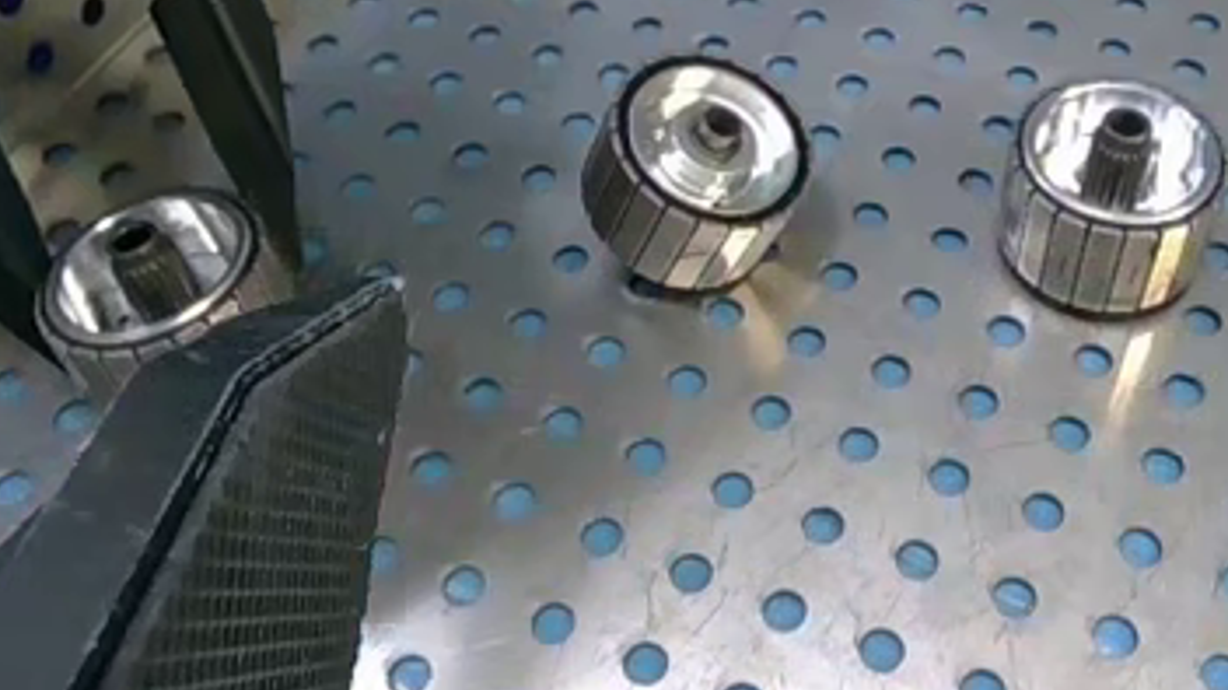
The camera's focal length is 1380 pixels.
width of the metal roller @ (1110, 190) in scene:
3.3cm.
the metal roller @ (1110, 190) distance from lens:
22.9cm.
